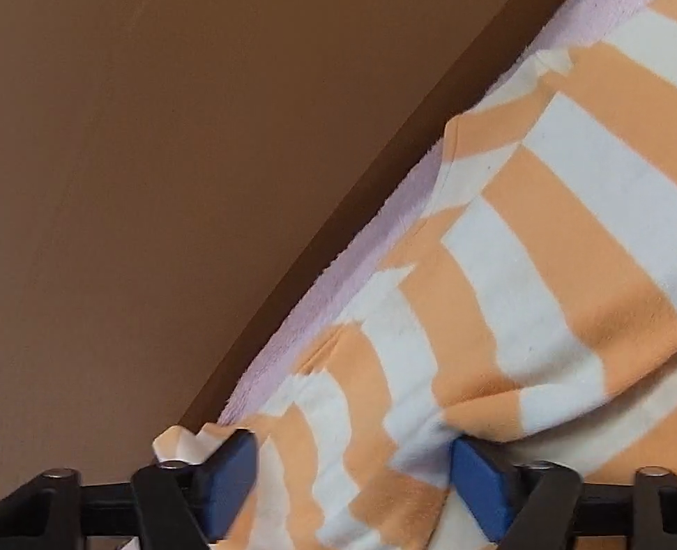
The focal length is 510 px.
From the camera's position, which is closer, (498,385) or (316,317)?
(498,385)

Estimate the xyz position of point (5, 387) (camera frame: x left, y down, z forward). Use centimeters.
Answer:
(23.4, 7.4, 30.4)

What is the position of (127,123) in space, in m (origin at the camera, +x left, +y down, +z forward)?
(0.104, -0.076, 0.234)

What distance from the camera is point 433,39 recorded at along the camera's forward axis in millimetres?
248

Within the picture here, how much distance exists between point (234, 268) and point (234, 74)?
0.12m

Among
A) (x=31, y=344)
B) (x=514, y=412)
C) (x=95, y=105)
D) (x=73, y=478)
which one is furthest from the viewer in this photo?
(x=31, y=344)

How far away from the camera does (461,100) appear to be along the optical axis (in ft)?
0.89

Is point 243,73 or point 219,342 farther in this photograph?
point 219,342

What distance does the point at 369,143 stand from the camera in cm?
27.6

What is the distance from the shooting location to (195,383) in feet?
1.12

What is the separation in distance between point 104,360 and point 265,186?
15.8 cm

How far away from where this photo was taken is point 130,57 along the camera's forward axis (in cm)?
21.6

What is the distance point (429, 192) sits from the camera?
211mm

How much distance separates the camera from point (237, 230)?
0.29 meters

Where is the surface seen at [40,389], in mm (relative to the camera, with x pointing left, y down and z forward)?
(208, 75, 312)

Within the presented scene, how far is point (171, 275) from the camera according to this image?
0.954 ft

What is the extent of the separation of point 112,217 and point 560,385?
23.9 centimetres

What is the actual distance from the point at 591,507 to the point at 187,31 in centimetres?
23.8

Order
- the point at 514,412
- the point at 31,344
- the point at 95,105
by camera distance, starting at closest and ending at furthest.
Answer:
the point at 514,412, the point at 95,105, the point at 31,344

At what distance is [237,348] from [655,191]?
282 millimetres

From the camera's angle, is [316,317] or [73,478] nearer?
[73,478]

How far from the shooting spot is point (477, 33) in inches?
9.82

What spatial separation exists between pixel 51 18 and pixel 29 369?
8.80 inches
